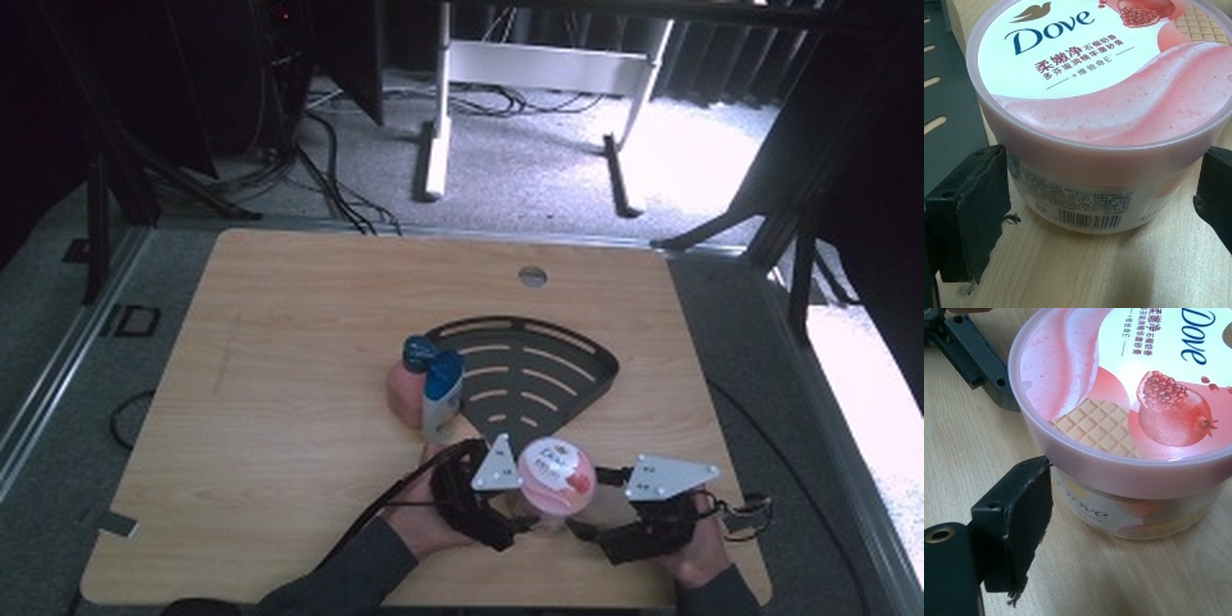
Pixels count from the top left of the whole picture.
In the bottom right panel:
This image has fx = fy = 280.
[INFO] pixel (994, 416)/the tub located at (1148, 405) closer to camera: the tub located at (1148, 405)
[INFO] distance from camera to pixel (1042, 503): 9 centimeters
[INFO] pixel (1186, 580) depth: 12 centimeters
